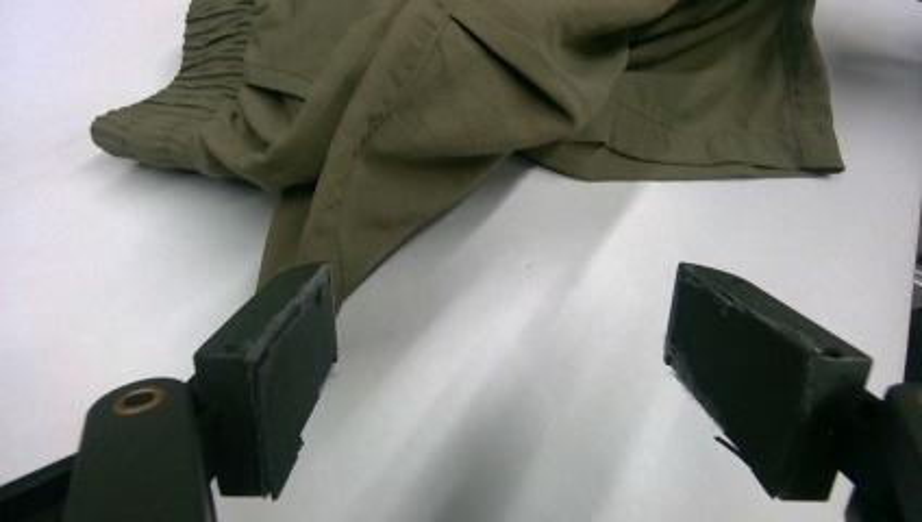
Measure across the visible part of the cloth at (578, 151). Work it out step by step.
Physical span ≈ 32.5 cm
Endpoints: (109, 151), (838, 151)
Span in the image = 838 - 109 = 729 px
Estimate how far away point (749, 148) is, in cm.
23.2
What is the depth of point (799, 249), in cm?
20.3
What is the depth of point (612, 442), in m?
0.147
